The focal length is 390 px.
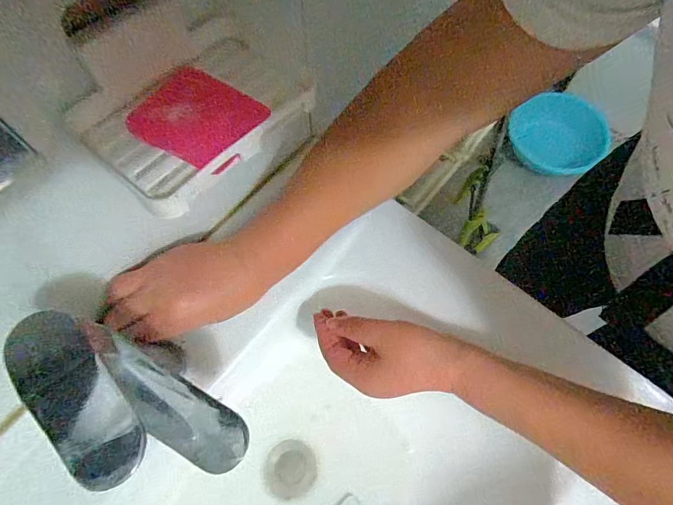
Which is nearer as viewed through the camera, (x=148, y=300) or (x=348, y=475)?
(x=148, y=300)

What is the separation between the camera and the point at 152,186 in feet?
0.70

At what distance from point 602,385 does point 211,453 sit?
14.47 inches

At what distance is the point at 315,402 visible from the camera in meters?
0.48

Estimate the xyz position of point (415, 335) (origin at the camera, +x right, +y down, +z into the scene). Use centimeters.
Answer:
(6.7, 7.0, 32.7)

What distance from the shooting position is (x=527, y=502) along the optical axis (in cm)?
37.2

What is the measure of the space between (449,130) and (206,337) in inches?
11.48

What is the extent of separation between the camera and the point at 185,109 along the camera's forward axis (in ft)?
0.74

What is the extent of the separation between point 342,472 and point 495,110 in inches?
16.17

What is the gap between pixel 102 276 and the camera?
319 mm

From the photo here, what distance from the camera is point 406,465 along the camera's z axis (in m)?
0.44

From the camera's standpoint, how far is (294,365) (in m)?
0.48

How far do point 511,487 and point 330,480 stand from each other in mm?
195

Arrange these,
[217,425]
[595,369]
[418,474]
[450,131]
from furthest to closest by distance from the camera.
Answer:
[418,474]
[595,369]
[450,131]
[217,425]

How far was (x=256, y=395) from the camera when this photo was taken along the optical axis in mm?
476

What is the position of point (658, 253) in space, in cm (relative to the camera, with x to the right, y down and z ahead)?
(25.8, 0.1, 30.5)

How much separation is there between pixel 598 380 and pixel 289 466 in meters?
0.35

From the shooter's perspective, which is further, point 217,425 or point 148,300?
point 148,300

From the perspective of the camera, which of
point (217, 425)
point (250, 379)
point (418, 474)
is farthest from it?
point (250, 379)

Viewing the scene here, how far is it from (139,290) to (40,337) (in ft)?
0.34

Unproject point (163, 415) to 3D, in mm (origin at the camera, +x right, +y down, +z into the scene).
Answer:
(-113, 106, 254)

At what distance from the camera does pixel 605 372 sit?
15.05 inches

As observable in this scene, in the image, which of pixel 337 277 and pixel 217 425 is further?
pixel 337 277
